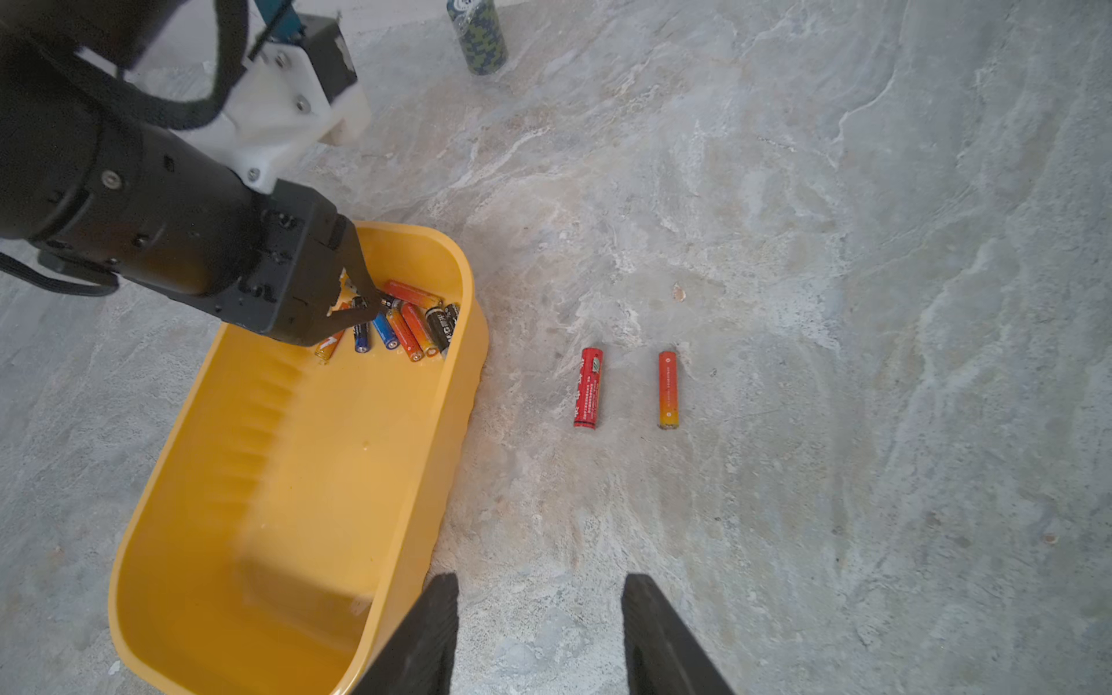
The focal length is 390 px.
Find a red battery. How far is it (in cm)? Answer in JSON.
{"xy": [592, 355], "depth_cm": 24.6}
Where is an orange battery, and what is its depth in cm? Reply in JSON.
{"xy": [669, 394], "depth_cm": 23.1}
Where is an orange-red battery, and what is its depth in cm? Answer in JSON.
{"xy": [407, 341], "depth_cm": 28.3}
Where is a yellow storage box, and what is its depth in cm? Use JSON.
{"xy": [275, 548], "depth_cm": 26.6}
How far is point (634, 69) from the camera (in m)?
0.329
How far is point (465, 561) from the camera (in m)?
0.238
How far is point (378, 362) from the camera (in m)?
0.294
